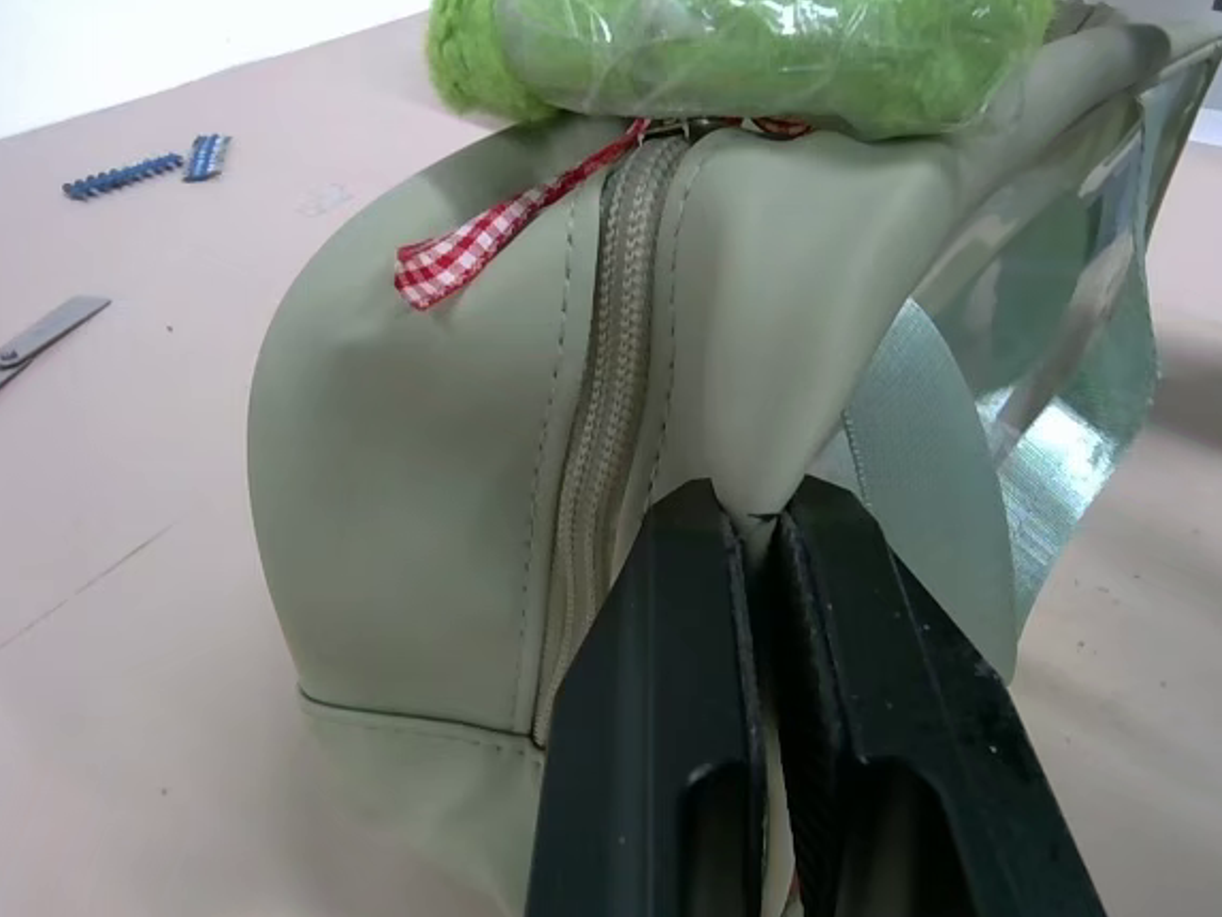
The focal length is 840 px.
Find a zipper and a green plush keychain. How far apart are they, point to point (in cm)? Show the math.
Zipper: at (608, 414), depth ≈ 10.9 cm
Green plush keychain: at (873, 41), depth ≈ 9.9 cm
Offset across the image ≈ 5.5 cm
Depth offset = 10.9 − 9.9 = 1.0 cm
Straight-line distance = √(offset across the image² + depth offset²) = √(5.5² + 1.0²) = 5.6 cm
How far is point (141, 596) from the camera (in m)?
0.245
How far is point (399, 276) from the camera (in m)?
0.113
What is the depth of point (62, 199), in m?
0.446
